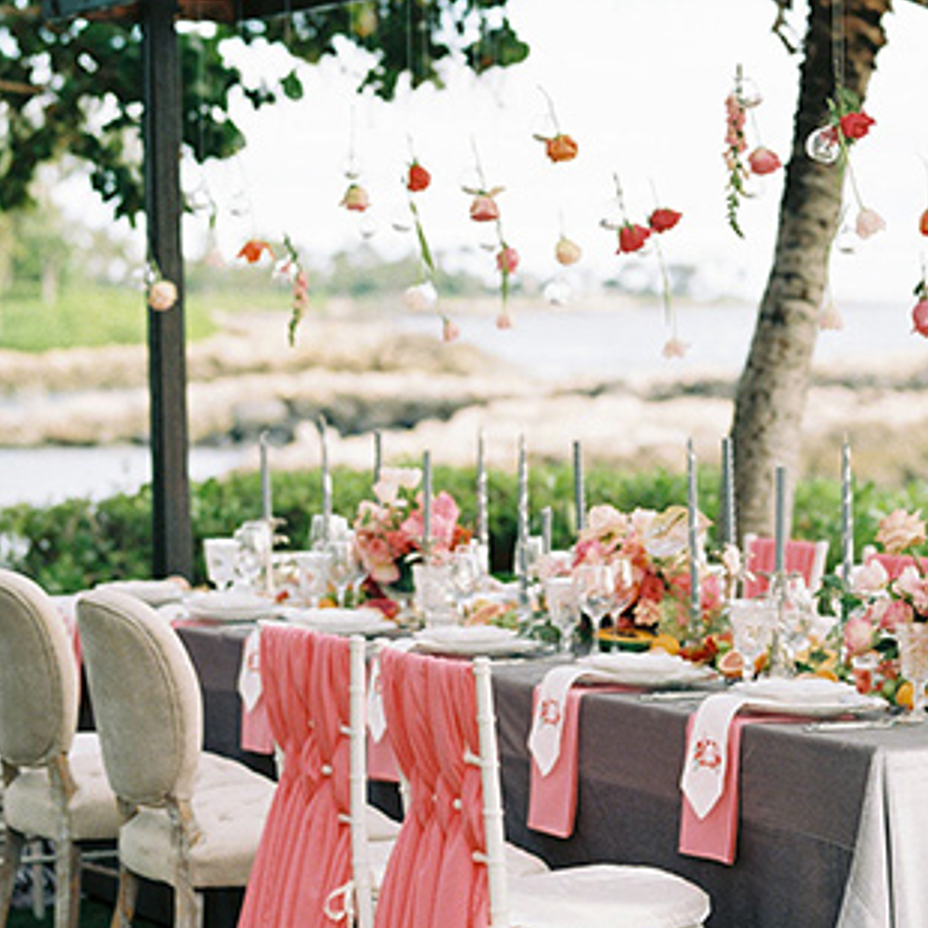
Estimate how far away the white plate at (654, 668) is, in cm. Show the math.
Edge pixels: (578, 672), (717, 672)
Actual span: about 28.3 cm
Span in pixels = 717 - 578 = 139 px
Focal length: about 2500 px
Distance from the camera = focal length * actual span / span in pixels = 2500 * 28.3 / 139 = 509.0 cm
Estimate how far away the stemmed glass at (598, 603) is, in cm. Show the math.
Edge pixels: (575, 566), (597, 653)
Actual span: about 19.5 cm
Span in pixels = sqrt((597 - 575)^2 + (653 - 566)^2) = 90 px
Distance from the camera = focal length * actual span / span in pixels = 2500 * 19.5 / 90 = 541.7 cm
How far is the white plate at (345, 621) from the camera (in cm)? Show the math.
Edge pixels: (285, 621), (393, 621)
Actual span: about 26.5 cm
Span in pixels = 393 - 285 = 108 px
Distance from the camera = focal length * actual span / span in pixels = 2500 * 26.5 / 108 = 613.4 cm
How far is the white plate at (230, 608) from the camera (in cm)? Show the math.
Edge pixels: (184, 608), (276, 608)
Actual span: about 24.0 cm
Span in pixels = 276 - 184 = 92 px
Distance from the camera = focal length * actual span / span in pixels = 2500 * 24.0 / 92 = 652.2 cm
